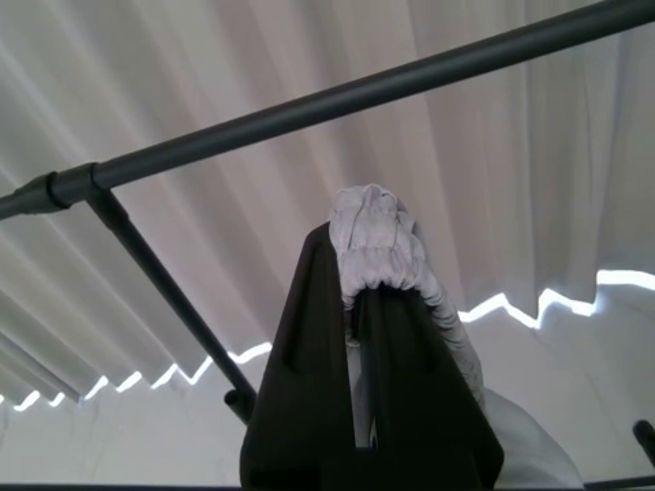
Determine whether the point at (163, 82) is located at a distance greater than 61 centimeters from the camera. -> yes
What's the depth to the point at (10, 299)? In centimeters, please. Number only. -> 138.5
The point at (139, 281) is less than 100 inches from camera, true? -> yes
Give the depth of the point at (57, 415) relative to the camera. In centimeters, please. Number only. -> 166.9
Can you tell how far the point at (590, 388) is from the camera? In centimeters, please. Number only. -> 123.5
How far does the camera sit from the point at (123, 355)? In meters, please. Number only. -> 1.581
